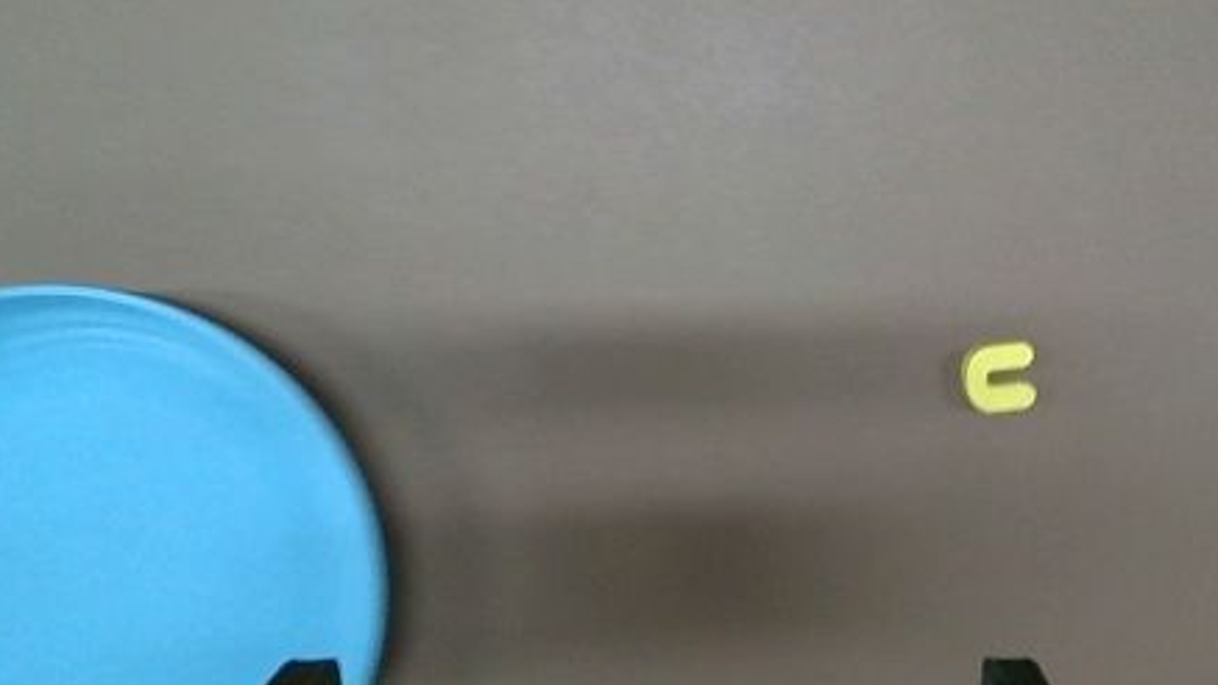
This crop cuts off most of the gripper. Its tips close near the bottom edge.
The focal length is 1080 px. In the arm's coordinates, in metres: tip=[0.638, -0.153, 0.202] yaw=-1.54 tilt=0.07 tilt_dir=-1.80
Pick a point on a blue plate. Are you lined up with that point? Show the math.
Blue plate: pixel (101, 519)
Going straight down, the gripper lands at: (662, 390)
Error right in the image: about -0.188 m
Error up in the image: about -0.035 m
Image right, in the arm's axes = (cos(yaw), sin(yaw)) = (cos(-1.54), sin(-1.54)) = (0.031, -1.000)
Image up, in the arm's axes = (-sin(yaw), cos(yaw)) = (1.000, 0.031)
Move = error right * image right + error up * image up = -0.188 * (0.031, -1.000) + (-0.035) * (1.000, 0.031) = (-0.041, 0.187) m
New position = tip + move = (0.638, -0.153) + (-0.041, 0.187) = (0.597, 0.034) m
Length of the move = sqrt((-0.041)^2 + 0.187^2) = 0.191 m
Lined up (within 0.02 m)? 0.191 >= 0.02, so no
